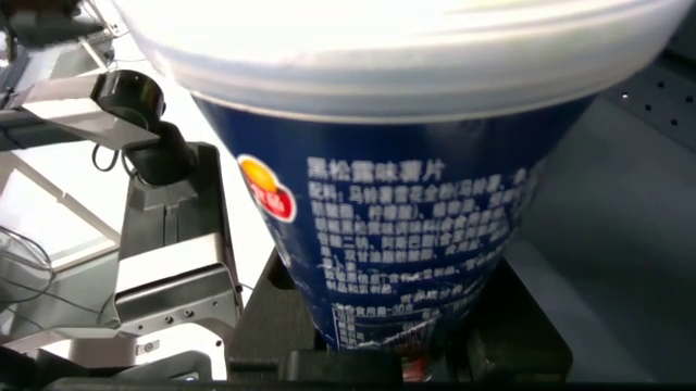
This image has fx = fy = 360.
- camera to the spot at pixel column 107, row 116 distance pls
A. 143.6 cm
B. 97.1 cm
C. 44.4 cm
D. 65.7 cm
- C. 44.4 cm
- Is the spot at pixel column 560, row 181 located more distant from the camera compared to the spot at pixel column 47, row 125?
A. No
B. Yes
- A. No
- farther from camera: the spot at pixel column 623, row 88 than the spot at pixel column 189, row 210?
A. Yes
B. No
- B. No
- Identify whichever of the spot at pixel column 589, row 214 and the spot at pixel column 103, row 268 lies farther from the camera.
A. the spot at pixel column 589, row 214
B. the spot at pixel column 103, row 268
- B. the spot at pixel column 103, row 268
